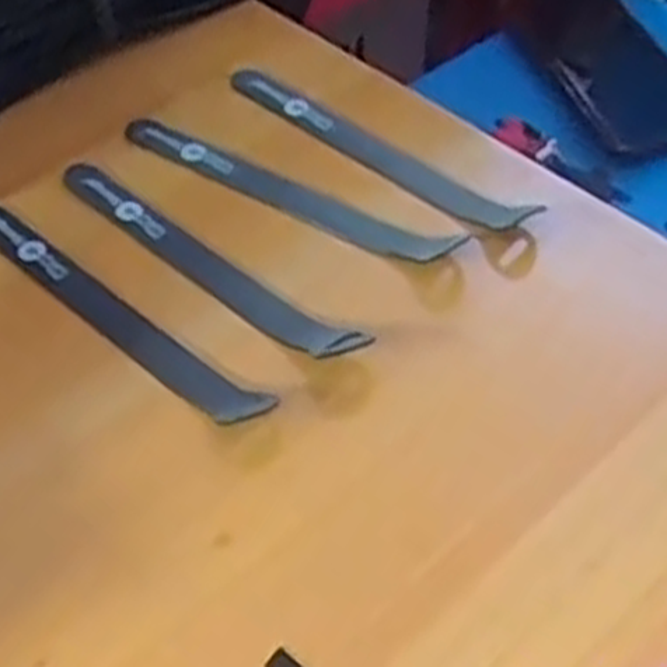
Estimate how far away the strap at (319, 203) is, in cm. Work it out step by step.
Edges: (126, 135), (447, 252)
Real size ~ 17.0 cm
Size in the image = sqrt((447 - 126)**2 + (252 - 135)**2) = 342 px
Focal length ~ 1110 px
Distance = focal length * real size / size in the image = 1110 * 17.0 / 342 = 55.2 cm
